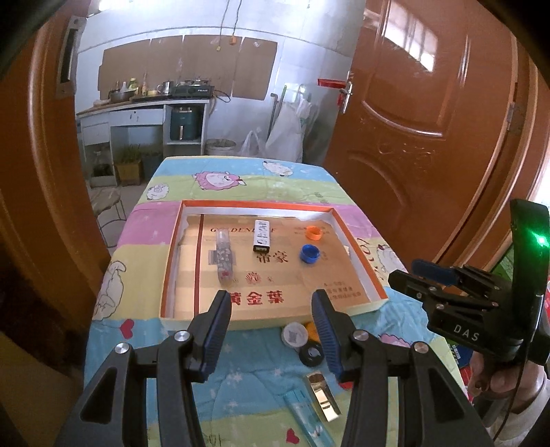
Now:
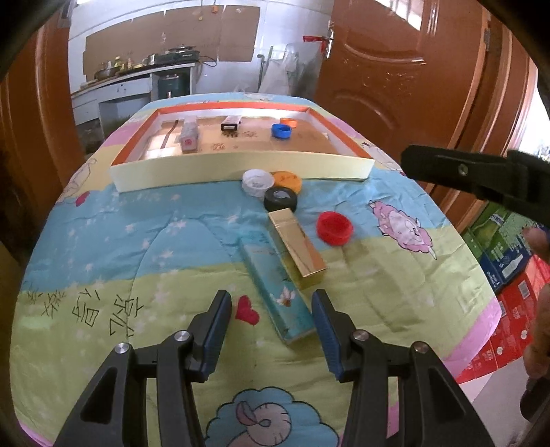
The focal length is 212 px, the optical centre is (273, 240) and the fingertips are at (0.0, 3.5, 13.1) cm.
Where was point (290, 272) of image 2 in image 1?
[319, 415]
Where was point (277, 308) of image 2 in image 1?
[312, 438]
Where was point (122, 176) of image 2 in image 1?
[170, 323]
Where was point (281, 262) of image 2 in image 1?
[314, 409]
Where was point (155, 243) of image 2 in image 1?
[221, 394]
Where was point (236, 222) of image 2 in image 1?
[280, 375]
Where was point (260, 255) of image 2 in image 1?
[301, 408]
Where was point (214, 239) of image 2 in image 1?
[266, 390]
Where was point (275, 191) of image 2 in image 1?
[309, 348]
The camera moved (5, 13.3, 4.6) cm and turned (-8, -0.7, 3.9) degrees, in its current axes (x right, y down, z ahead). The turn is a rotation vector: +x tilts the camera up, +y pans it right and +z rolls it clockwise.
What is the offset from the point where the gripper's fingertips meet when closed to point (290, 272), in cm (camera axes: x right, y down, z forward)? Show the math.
In image 1: (319, 415)
Lens distortion: too large to triangulate
Depth ≈ 13.7 cm
Right of the camera = (x - centre x) * depth / focal length = (290 - 273) * 13.7 / 212 = 1.1 cm
Down from the camera = (y - centre y) * depth / focal length = (272 - 240) * 13.7 / 212 = 2.1 cm
Offset = (right, down, depth) - fingertips = (1.1, 2.1, 13.7) - (0.0, 3.5, 13.1) = (1.1, -1.4, 0.6) cm
Would the fingertips close on that exact spot? maybe
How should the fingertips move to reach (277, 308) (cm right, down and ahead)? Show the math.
In image 1: (312, 438)
Lens distortion: too large to triangulate
Depth ≈ 11.6 cm
Right of the camera ≈ 0.3 cm
Down from the camera ≈ 3.9 cm
Offset = (right, down, depth) - fingertips = (0.3, 3.9, 11.6) - (0.0, 3.5, 13.1) = (0.3, 0.4, -1.5) cm
Would the fingertips close on that exact spot? yes
